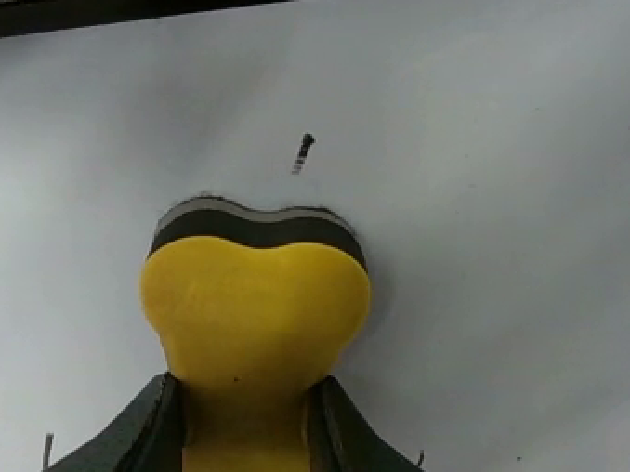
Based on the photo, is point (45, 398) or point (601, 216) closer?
point (601, 216)

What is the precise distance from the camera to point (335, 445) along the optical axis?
102mm

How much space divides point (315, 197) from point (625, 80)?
55 millimetres

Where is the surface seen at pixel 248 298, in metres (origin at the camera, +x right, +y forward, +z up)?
(-0.012, 0.132, -0.011)

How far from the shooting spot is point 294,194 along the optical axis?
5.33 inches

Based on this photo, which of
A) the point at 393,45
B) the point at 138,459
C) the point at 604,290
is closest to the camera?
the point at 138,459

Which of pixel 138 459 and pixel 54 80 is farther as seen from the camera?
pixel 54 80

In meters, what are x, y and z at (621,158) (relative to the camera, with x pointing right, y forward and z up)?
(0.053, 0.132, 0.013)

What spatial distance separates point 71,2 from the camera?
0.12 meters

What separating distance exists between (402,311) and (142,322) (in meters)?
0.05

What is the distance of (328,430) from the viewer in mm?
110

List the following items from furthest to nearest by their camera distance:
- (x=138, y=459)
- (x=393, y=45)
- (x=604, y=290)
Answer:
(x=604, y=290) → (x=393, y=45) → (x=138, y=459)

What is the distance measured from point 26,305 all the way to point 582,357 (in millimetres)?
116

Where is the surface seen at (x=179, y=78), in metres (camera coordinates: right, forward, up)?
(-0.023, 0.126, 0.026)

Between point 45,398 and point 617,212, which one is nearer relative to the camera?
point 617,212

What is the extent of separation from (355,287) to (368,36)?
43 mm

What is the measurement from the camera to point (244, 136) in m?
0.13

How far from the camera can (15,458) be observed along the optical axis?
16.7 cm

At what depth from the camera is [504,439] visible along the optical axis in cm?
16.4

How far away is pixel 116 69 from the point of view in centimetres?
12.5

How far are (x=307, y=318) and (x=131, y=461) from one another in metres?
0.05

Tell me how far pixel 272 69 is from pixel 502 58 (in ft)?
0.12

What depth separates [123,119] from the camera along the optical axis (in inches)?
5.07
